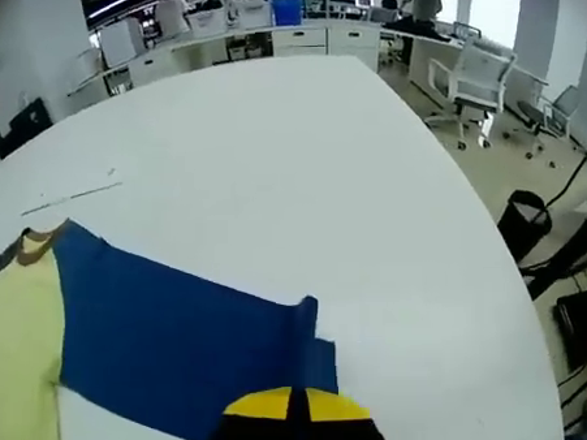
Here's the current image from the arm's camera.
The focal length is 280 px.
Is the spot at (x=415, y=76) at less than 600 cm from the camera?
yes

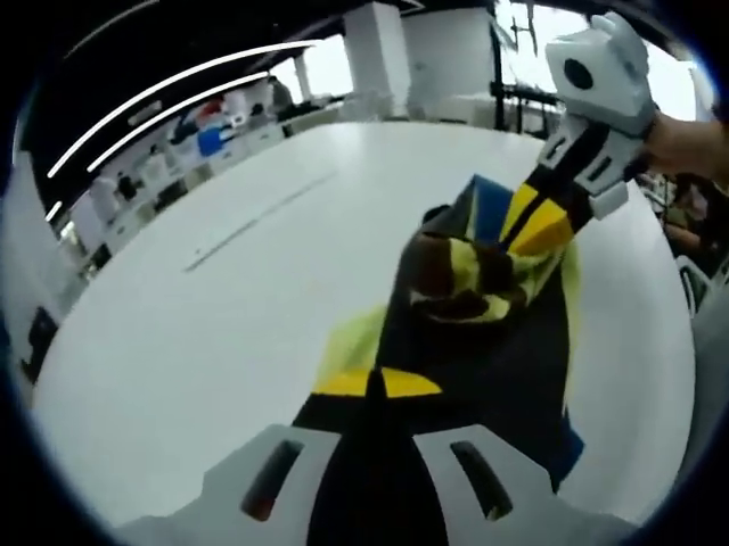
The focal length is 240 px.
Is the spot at (x=539, y=271) at less than 8 cm from the camera?
no

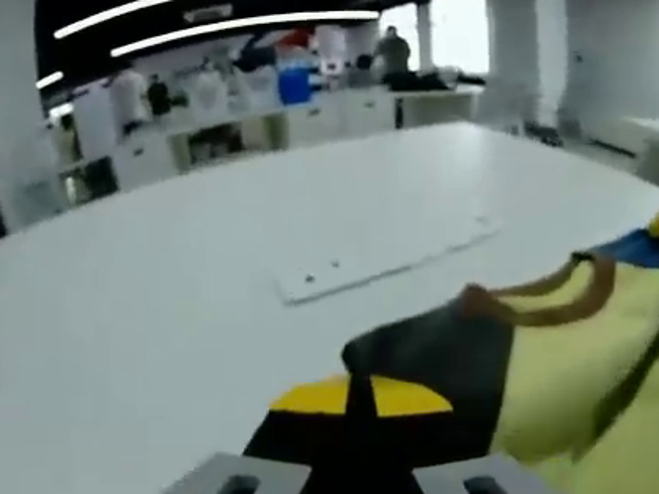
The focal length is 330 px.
Is the spot at (x=367, y=118) at less than 300 cm from the camera?
yes

